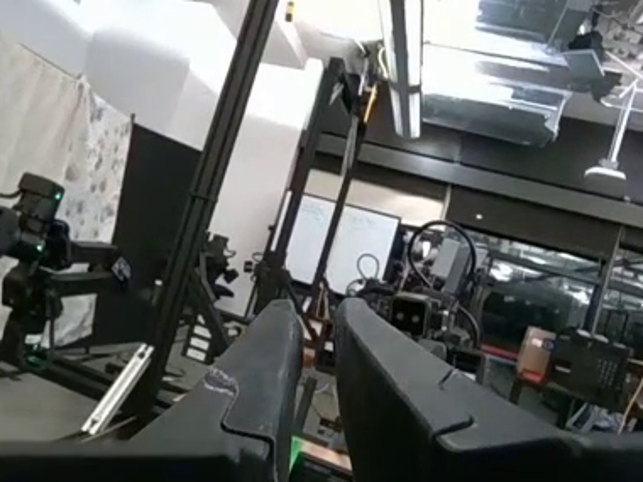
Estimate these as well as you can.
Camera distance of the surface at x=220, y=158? 688 mm.
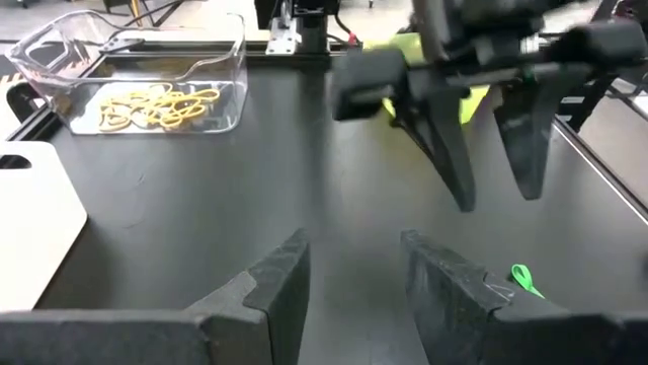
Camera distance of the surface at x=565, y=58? 202 mm.
